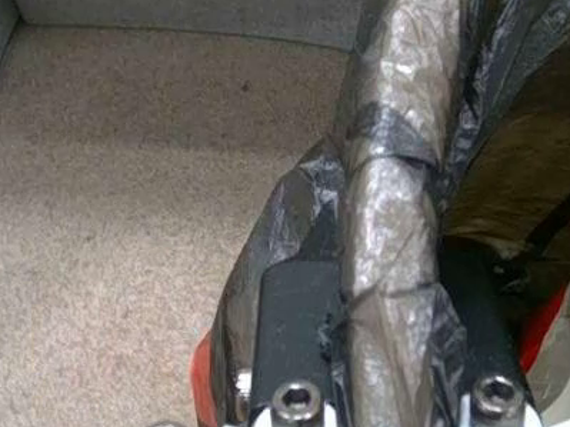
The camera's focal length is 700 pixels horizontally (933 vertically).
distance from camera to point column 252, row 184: 62.3 cm
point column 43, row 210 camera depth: 63.3 cm
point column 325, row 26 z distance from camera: 65.9 cm
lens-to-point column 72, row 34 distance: 76.3 cm
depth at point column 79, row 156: 66.4 cm
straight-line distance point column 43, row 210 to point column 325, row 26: 28.8 cm
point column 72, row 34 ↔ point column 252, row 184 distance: 27.7 cm
